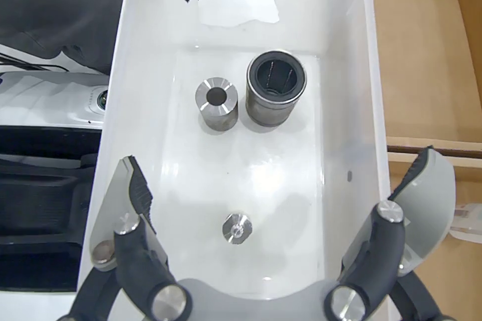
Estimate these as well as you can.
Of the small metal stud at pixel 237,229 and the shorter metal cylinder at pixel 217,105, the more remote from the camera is the shorter metal cylinder.
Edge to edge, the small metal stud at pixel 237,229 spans 1 inch.
